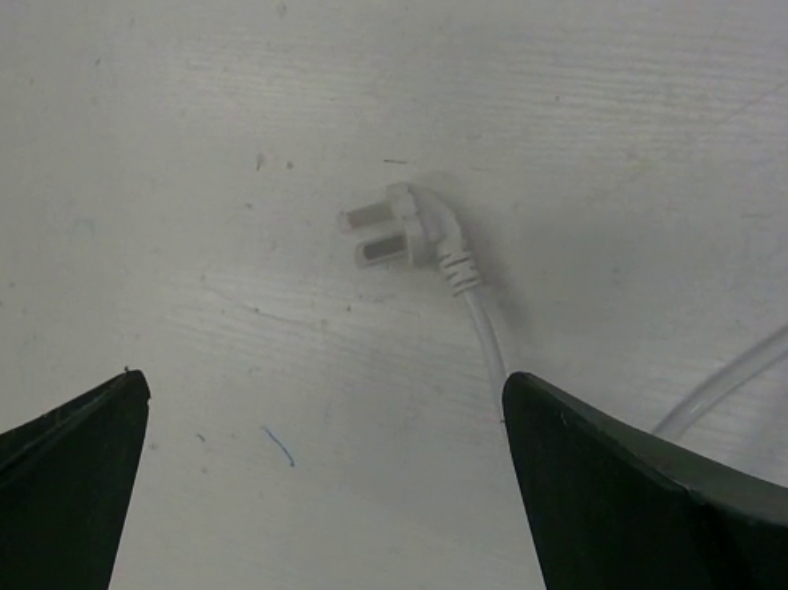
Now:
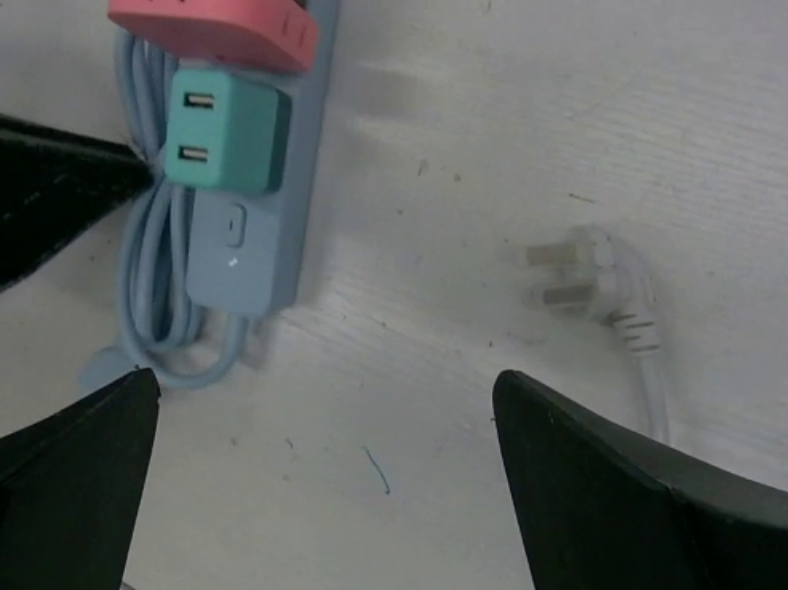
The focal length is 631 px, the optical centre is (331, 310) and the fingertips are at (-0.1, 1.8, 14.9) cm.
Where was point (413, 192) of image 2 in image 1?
[256, 186]
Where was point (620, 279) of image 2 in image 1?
[427, 223]
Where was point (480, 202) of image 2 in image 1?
[312, 182]
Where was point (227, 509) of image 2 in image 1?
[160, 511]
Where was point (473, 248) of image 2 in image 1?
[316, 225]
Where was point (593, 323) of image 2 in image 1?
[423, 270]
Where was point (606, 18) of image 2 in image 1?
[381, 0]
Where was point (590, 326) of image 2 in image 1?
[422, 274]
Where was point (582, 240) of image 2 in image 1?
[391, 197]
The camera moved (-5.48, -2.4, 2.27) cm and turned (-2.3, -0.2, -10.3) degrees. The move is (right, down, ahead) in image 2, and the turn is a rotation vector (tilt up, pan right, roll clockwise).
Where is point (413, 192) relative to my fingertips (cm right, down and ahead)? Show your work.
Same point in image 1: (256, 186)
Lens distortion: small
Without the rotation = (256, 186) rotated by (2.3, 0.2, 10.3) degrees = (283, 148)
Shift in x = 283 - 413 = -130 px
Pixels from centre = 283 - 331 = -48 px
Depth = (focal length * move right - pixels from centre * move ahead) / shift = (631 * (-5.48) - (-48) * 2.27) / (-130) = (-3457.88 - (-108.96)) / (-130) = -3348.92 / (-130) = 25.8 cm
Right of the camera = (x - centre x) * depth / focal length = (413 - 331) * 25.8 / 631 = 3.4 cm
Down from the camera = (y - centre y) * depth / focal length = (192 - 310) * 25.8 / 631 = -4.8 cm
Offset = (right, down, depth) - fingertips = (3.4, -4.8, 25.8) - (-0.1, 1.8, 14.9) = (3.5, -6.6, 10.9) cm
Would closing now pinch that exact spot? no
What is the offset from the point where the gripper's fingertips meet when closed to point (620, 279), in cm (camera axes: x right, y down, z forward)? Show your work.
Same point in image 1: (427, 223)
Lens distortion: small
Without the rotation = (427, 223) rotated by (2.3, 0.2, 10.3) degrees = (446, 216)
Shift in x = 446 - 620 = -174 px
Pixels from centre = 446 - 331 = 115 px
Depth = (focal length * move right - pixels from centre * move ahead) / shift = (631 * (-5.48) - 115 * 2.27) / (-174) = (-3457.88 - 261.05) / (-174) = -3718.93 / (-174) = 21.4 cm
Right of the camera = (x - centre x) * depth / focal length = (620 - 331) * 21.4 / 631 = 9.8 cm
Down from the camera = (y - centre y) * depth / focal length = (279 - 310) * 21.4 / 631 = -1.1 cm
Offset = (right, down, depth) - fingertips = (9.8, -1.1, 21.4) - (-0.1, 1.8, 14.9) = (9.9, -2.9, 6.5) cm
Would closing now pinch that exact spot? no
